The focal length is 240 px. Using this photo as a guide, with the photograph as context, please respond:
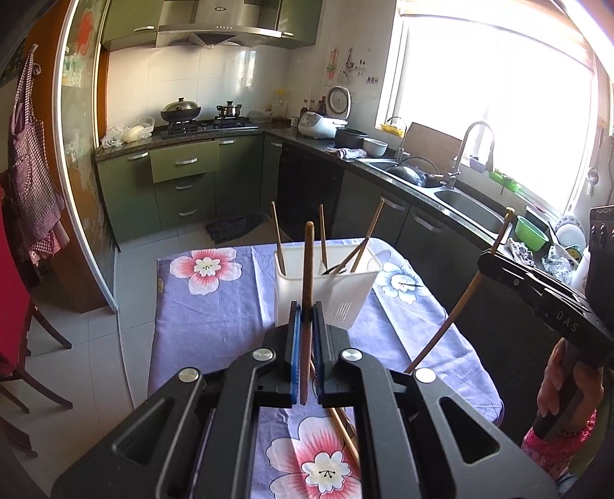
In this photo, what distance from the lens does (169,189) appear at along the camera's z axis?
1.45 meters

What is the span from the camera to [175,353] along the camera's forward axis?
12.59 inches

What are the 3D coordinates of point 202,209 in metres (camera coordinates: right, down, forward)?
(-0.817, -0.331, 1.730)

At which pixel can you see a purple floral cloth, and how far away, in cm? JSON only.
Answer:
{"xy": [215, 303], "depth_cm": 42.0}

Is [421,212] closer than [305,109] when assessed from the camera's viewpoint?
Yes

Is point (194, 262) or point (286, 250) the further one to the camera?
point (194, 262)

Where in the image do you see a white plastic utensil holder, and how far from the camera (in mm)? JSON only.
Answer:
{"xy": [322, 286], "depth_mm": 302}

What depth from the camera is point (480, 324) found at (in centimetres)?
69.7

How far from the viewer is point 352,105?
5.088 ft

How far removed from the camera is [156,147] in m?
1.21

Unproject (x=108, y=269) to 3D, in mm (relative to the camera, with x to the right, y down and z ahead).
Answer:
(-1261, 114, 1121)

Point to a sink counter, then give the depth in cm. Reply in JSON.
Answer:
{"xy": [461, 199], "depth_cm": 101.5}

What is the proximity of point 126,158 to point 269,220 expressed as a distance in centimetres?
128.8

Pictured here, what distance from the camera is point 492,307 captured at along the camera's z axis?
64.7cm

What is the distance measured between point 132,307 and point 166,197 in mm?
810

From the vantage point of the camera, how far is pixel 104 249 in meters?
1.12

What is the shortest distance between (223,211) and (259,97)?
47.11 inches

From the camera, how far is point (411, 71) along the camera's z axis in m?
1.19

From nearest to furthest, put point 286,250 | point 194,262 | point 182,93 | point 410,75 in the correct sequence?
point 286,250 → point 194,262 → point 410,75 → point 182,93

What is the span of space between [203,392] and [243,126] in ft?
6.32
